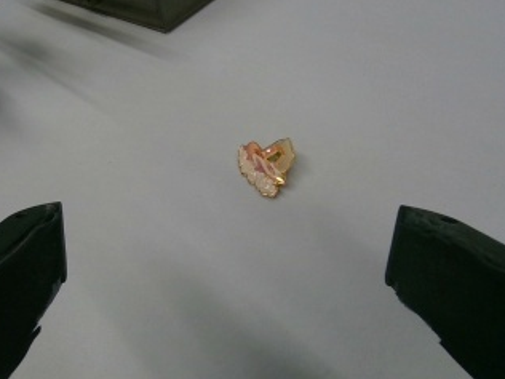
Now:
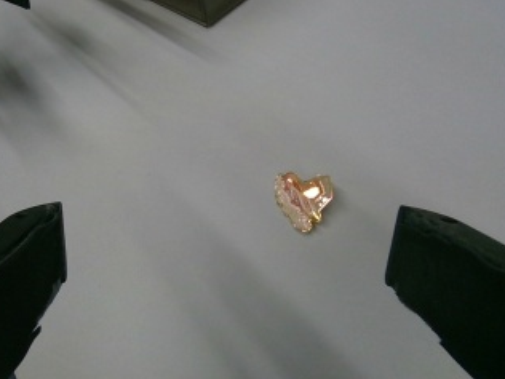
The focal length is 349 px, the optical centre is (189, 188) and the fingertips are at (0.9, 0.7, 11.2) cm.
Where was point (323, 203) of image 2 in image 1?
[286, 166]
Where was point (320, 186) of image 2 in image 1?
[282, 149]
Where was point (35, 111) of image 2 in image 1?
out of view
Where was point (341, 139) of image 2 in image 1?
[299, 110]
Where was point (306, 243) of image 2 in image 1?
[272, 207]
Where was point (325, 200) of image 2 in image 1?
[287, 163]
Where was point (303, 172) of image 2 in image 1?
[264, 139]
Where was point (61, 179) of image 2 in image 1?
[19, 176]
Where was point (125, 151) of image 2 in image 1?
[85, 143]
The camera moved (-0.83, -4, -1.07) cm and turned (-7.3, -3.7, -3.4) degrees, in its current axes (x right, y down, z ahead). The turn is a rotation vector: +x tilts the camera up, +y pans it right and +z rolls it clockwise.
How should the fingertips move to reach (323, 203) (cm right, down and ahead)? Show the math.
Same point in image 1: (286, 166)
Lens distortion: small
With the camera's turn undone = (286, 166) rotated by (7.3, 3.7, 3.4) degrees = (315, 127)
Disparity in y = 127 − 203 = -76 px
Pixels from centre = 127 − 188 = -61 px
Depth = (focal length × move down − pixels from centre × move ahead) ÷ disparity = (349 × (-4) − (-61) × (-1.07)) ÷ (-76) = (-1396 − 65.27) ÷ (-76) = -1461.27 ÷ (-76) = 19.2 cm
Right of the camera = (x − centre x) × depth ÷ focal length = (323 − 189) × 19.2 ÷ 349 = 7.4 cm
Down from the camera = (y − centre y) × depth ÷ focal length = (203 − 188) × 19.2 ÷ 349 = 0.8 cm
Offset = (right, down, depth) − fingertips = (7.4, 0.8, 19.2) − (0.9, 0.7, 11.2) = (6.5, 0.1, 8.0) cm
Between the fingers? no
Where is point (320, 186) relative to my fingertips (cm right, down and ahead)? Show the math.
Same point in image 1: (282, 149)
Lens distortion: small
With the camera's turn undone = (282, 149) rotated by (7.3, 3.7, 3.4) degrees = (313, 108)
Disparity in y = 108 − 186 = -78 px
Pixels from centre = 108 − 188 = -80 px
Depth = (focal length × move down − pixels from centre × move ahead) ÷ disparity = (349 × (-4) − (-80) × (-1.07)) ÷ (-78) = (-1396 − 85.6) ÷ (-78) = -1481.6 ÷ (-78) = 19.0 cm
Right of the camera = (x − centre x) × depth ÷ focal length = (320 − 189) × 19.0 ÷ 349 = 7.1 cm
Down from the camera = (y − centre y) × depth ÷ focal length = (186 − 188) × 19.0 ÷ 349 = -0.1 cm
Offset = (right, down, depth) − fingertips = (7.1, -0.1, 19.0) − (0.9, 0.7, 11.2) = (6.2, -0.8, 7.8) cm
Between the fingers? no
